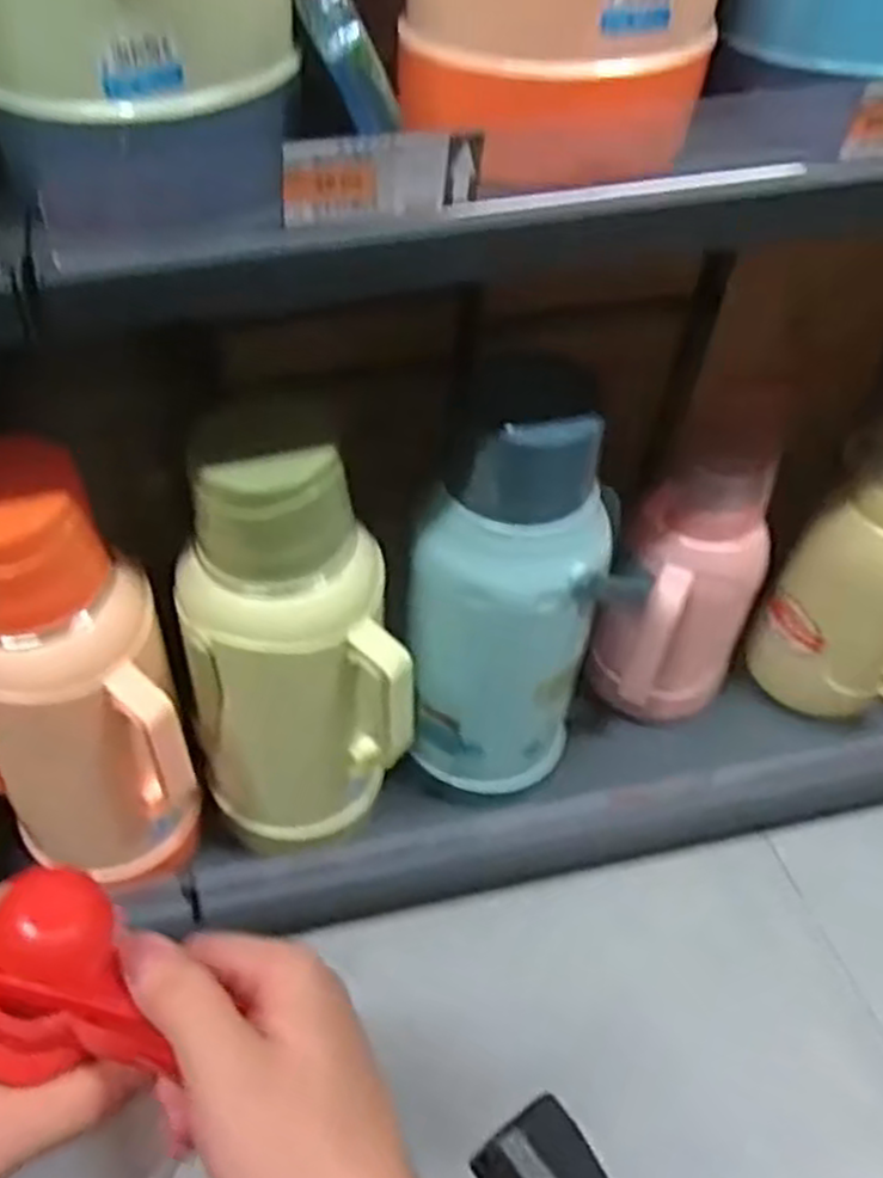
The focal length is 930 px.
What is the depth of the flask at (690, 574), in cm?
77.6
